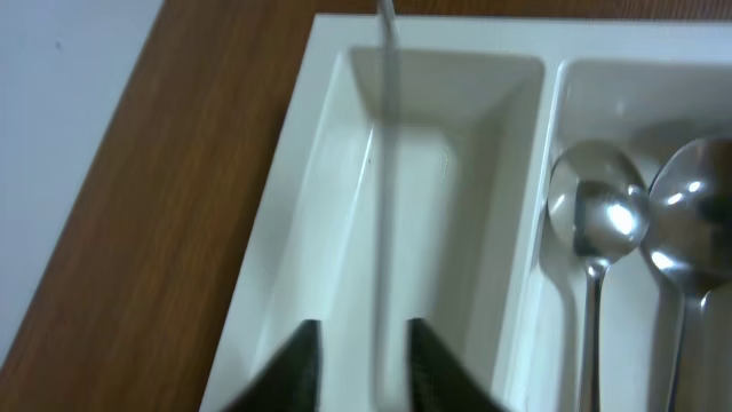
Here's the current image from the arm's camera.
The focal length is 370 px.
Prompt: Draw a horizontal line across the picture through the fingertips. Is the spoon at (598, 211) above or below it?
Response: above

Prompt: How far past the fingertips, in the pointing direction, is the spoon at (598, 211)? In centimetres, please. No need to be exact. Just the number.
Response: 9

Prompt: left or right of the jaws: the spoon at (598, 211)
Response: right

